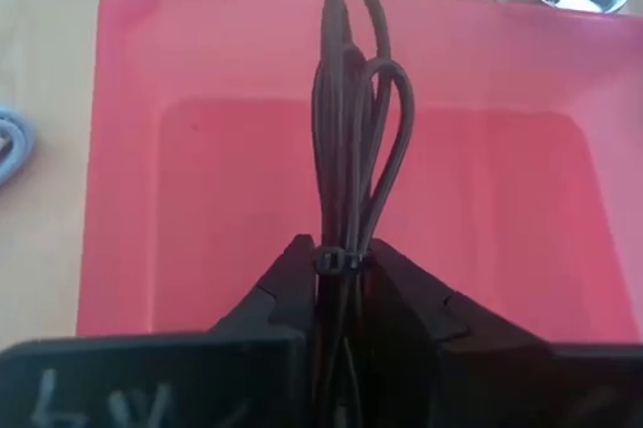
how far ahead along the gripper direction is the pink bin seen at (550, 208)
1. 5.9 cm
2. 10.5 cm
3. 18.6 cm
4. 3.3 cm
2
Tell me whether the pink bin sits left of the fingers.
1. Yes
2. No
2
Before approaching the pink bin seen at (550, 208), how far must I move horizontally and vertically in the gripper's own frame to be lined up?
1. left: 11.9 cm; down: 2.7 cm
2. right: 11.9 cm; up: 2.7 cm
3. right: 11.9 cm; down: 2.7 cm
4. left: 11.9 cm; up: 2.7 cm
3
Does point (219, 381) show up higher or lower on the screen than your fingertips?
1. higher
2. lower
2
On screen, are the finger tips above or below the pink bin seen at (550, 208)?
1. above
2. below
2
